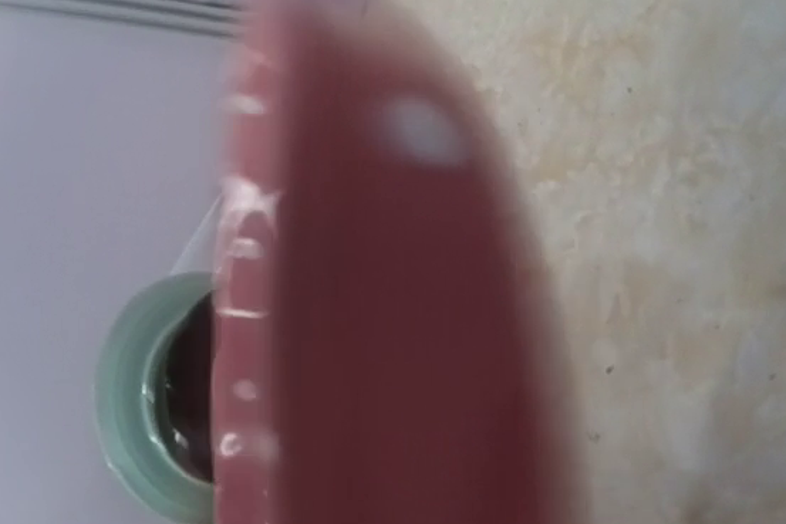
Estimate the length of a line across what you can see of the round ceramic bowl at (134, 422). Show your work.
Physical span ≈ 16.7 cm
Opposite edges: (153, 284), (154, 510)
Span in the image = √((154 - 153)² + (510 - 284)²) = 226 px
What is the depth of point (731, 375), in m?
0.249
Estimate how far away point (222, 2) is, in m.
0.843
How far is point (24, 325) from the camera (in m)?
0.741
